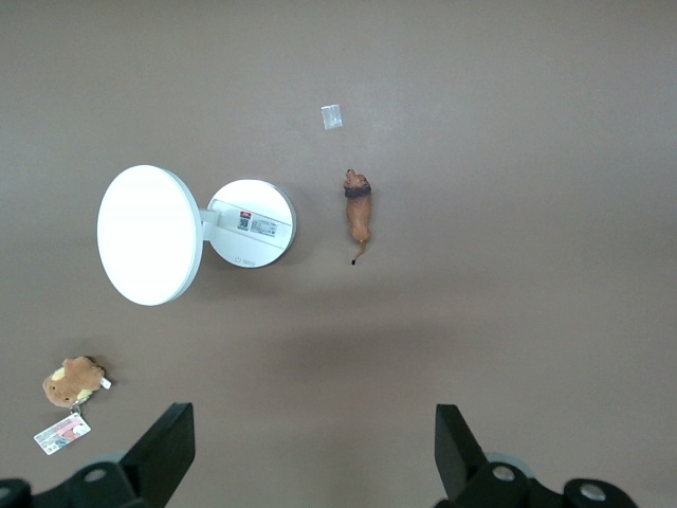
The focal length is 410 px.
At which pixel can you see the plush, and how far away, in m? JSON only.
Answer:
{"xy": [71, 384], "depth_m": 0.588}

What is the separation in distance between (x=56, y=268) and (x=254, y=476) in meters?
0.436

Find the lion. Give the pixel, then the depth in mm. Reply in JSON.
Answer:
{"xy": [361, 212], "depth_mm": 525}

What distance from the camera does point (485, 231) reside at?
57.1 cm

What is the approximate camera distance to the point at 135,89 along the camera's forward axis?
1.820 ft

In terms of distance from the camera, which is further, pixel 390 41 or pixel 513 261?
pixel 513 261

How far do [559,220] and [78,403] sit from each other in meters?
0.764

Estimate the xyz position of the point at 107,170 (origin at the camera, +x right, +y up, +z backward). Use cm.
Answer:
(-33.0, 12.4, -57.3)

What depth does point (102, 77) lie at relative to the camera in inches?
21.78

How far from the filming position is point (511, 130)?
54.8cm

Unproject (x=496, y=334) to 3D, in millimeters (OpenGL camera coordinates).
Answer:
(225, -111, -593)

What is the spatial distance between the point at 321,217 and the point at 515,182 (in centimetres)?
27.2

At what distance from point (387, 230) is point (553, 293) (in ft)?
0.835

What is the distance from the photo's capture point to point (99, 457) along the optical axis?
64.5 centimetres

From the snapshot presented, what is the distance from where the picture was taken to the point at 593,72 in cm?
53.3

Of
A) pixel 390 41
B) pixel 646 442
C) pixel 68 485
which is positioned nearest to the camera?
pixel 68 485

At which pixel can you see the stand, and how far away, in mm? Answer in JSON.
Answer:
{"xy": [196, 229], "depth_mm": 322}

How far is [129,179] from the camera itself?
0.340m

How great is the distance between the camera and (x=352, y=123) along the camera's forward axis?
1.817 feet

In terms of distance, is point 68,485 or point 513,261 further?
point 513,261
